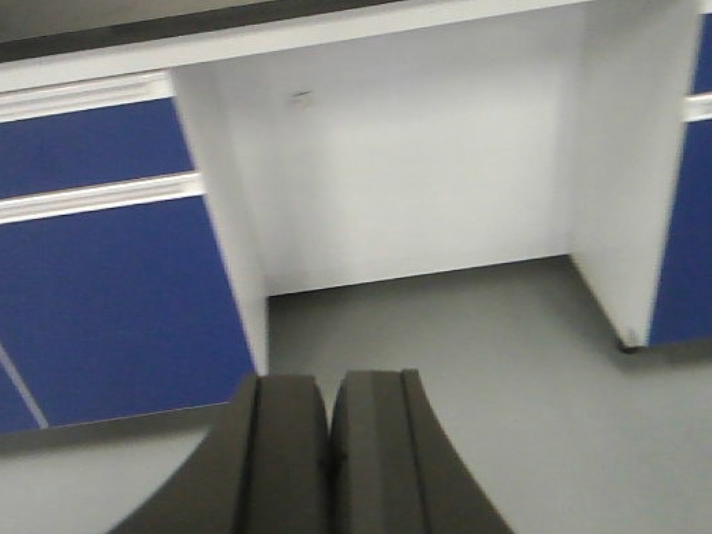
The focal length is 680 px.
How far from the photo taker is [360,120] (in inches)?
49.20

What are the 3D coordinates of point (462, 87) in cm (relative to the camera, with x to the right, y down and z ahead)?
(19.2, -32.5, 123.1)

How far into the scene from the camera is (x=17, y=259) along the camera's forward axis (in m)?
0.961

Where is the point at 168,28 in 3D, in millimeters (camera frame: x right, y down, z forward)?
(-218, -279, 781)

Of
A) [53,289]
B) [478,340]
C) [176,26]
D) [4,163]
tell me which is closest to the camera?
[176,26]

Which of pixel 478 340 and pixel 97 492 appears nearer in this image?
pixel 97 492

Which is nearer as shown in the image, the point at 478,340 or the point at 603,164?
the point at 603,164

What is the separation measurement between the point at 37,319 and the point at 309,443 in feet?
3.446

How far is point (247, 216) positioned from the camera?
4.265 feet

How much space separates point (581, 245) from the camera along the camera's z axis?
139.3 centimetres

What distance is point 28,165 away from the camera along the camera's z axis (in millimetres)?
877

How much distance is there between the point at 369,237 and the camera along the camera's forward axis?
141.5 centimetres

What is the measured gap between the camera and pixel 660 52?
0.947 meters

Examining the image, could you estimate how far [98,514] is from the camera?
1139 millimetres

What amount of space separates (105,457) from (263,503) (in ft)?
4.150

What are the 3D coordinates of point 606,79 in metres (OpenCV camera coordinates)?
(0.411, -0.310, 1.132)

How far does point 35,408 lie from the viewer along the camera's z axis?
114.1 cm

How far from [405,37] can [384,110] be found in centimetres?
13.7

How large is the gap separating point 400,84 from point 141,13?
0.538m

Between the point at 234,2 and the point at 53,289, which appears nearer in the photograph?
the point at 234,2

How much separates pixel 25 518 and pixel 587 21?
127.3cm

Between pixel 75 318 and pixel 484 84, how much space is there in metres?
0.804

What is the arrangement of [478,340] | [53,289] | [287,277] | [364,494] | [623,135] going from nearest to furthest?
1. [364,494]
2. [53,289]
3. [623,135]
4. [478,340]
5. [287,277]
